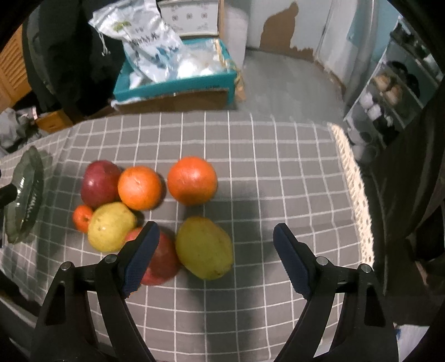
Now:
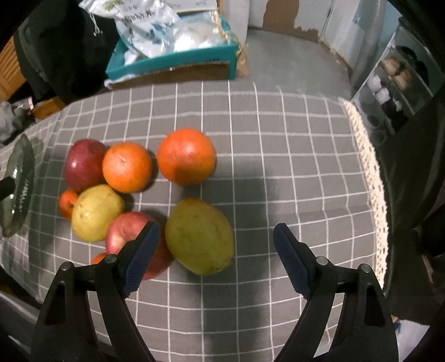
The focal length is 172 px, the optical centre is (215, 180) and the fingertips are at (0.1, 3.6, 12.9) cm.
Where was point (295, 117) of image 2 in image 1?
[287, 144]
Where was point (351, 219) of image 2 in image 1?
[336, 232]
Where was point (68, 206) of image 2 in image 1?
[82, 219]
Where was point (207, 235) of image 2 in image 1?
[211, 245]
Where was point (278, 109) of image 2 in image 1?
[271, 137]
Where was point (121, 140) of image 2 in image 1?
[131, 163]
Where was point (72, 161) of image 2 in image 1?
[89, 180]
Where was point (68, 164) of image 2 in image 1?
[85, 182]
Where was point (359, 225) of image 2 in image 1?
[344, 237]
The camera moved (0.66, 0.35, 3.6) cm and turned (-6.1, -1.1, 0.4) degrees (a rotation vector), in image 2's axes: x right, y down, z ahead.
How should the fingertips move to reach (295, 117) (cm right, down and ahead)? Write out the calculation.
In image 1: (287, 144)
Lens distortion: too large to triangulate
Depth ≈ 22.6 cm
Right of the camera ≈ 12.1 cm
Down from the camera ≈ -9.4 cm
From the fingertips = (right, down, depth) - fingertips = (12.1, -9.4, 22.6) - (0.1, 3.6, 12.9) = (12.0, -13.0, 9.7) cm
Between the fingers? no
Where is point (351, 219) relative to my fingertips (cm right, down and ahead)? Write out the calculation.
In image 1: (336, 232)
Lens distortion: too large to triangulate
Depth ≈ 17.4 cm
Right of the camera ≈ 18.4 cm
Down from the camera ≈ 5.2 cm
From the fingertips = (right, down, depth) - fingertips = (18.4, 5.2, 17.4) - (0.1, 3.6, 12.9) = (18.3, 1.6, 4.5) cm
Between the fingers? no
